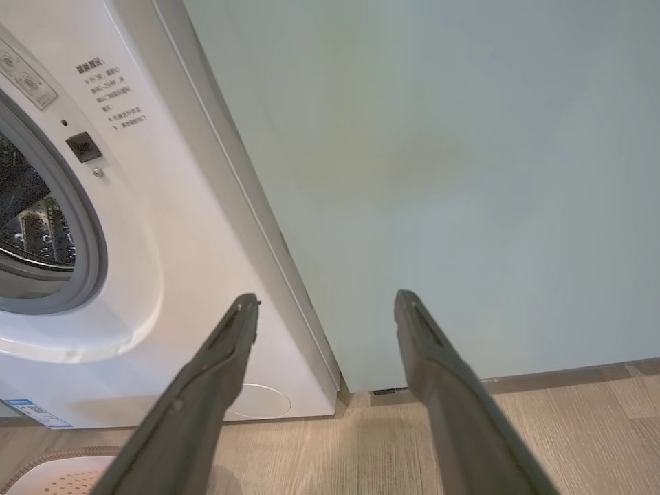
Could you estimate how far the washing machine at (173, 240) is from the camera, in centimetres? 30.6 centimetres
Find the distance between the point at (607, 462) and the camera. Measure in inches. 16.0 inches
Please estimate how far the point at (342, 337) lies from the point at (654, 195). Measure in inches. 12.5 inches
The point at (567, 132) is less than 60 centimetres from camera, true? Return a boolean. true
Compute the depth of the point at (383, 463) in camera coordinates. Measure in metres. 0.470 metres
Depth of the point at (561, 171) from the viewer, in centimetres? 25.9 centimetres
